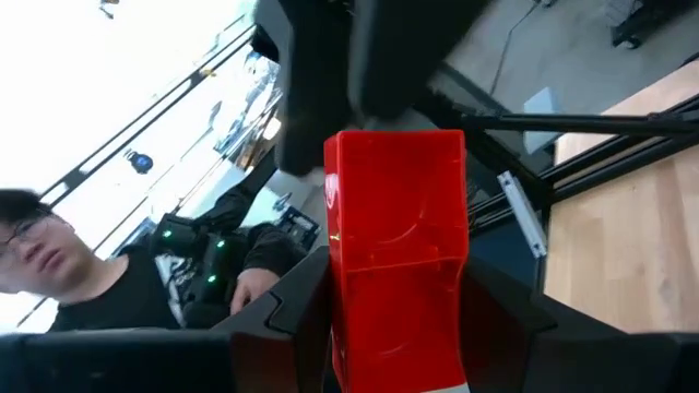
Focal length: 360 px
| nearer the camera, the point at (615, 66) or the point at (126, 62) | point at (615, 66) |
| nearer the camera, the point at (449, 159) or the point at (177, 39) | point at (449, 159) |
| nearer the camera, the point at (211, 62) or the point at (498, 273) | point at (498, 273) |
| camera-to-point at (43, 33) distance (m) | 2.3 |
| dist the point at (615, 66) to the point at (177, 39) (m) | 3.2 |
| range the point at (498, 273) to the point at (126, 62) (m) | 3.3 |
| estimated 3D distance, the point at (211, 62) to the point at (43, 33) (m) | 1.1 |
